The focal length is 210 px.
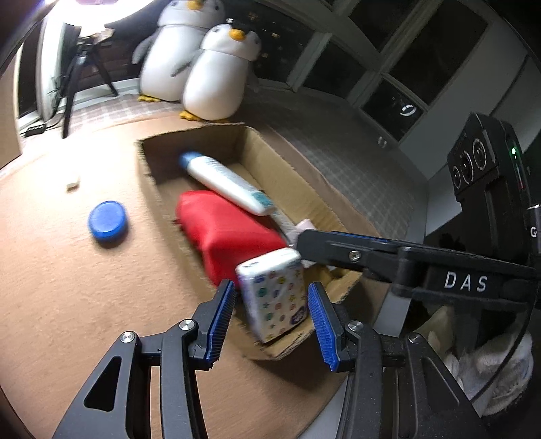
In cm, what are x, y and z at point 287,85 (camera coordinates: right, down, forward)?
(7.1, -64.4, 76.1)

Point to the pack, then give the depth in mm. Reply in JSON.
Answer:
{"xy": [274, 297], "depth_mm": 165}

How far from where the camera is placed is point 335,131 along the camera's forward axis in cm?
65.4

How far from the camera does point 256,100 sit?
1.765ft

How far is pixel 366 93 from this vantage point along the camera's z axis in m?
1.15

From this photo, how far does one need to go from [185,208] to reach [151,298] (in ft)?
0.32

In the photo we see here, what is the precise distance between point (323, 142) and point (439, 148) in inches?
45.41

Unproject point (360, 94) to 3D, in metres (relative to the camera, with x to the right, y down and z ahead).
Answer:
(0.641, -0.975, 1.160)

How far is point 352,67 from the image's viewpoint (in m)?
0.91

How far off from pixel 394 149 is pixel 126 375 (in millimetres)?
1399

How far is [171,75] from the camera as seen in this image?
10.71 inches

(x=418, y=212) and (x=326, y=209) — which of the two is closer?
(x=326, y=209)

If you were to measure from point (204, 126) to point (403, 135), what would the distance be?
1465mm

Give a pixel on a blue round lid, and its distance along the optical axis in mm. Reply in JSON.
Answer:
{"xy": [108, 221], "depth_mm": 175}

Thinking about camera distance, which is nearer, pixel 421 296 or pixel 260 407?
pixel 421 296

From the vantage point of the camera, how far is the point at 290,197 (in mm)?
283

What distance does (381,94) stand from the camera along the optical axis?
1098mm

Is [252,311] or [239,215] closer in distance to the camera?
[252,311]

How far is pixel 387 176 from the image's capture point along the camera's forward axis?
659 millimetres
